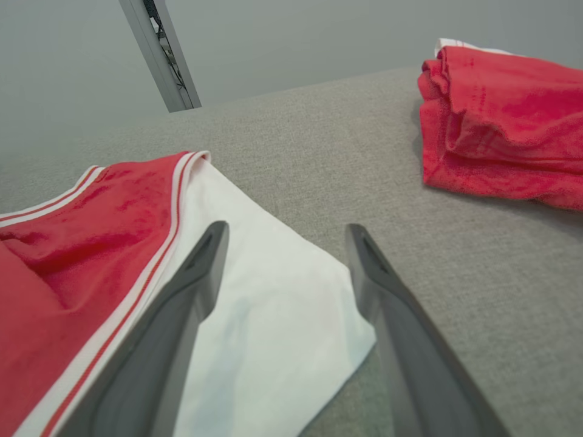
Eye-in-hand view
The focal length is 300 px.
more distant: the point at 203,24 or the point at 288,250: the point at 203,24
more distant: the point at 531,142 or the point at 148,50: the point at 148,50
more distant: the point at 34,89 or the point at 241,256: the point at 34,89
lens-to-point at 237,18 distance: 54.0 centimeters
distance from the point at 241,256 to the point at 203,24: 55.8 centimeters
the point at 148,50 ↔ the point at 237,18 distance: 17.9 centimeters
